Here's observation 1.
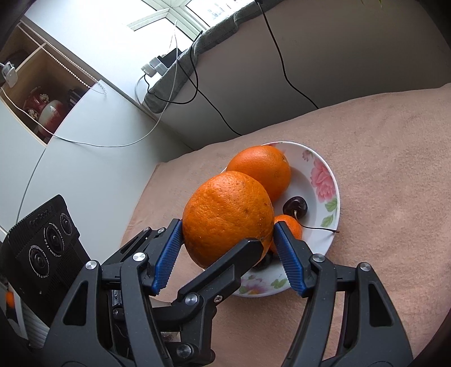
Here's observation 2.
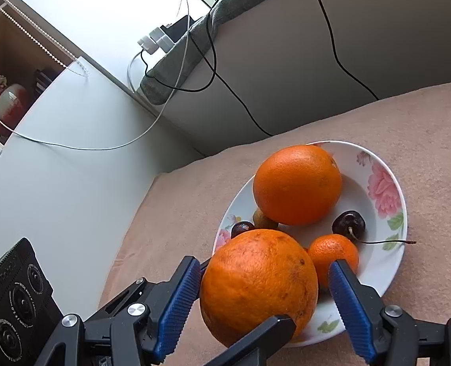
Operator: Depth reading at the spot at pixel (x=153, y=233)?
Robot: Looks like 45.5 centimeters.
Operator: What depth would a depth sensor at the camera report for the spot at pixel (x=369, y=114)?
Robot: About 22.7 centimeters from the camera.
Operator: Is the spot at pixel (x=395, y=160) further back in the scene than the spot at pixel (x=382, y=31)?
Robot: No
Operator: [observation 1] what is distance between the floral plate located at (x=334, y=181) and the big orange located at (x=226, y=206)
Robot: About 10.0 centimeters, straight-line.
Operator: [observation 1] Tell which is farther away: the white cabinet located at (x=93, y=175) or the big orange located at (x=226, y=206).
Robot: The white cabinet, I'd say.
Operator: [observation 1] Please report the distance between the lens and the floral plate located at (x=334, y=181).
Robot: Somewhere near 13.0 centimeters.
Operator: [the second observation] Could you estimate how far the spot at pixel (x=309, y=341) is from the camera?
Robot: About 11.9 centimeters.
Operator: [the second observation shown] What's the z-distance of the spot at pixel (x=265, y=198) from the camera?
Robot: The camera is 19.0 centimeters from the spot at pixel (x=265, y=198).
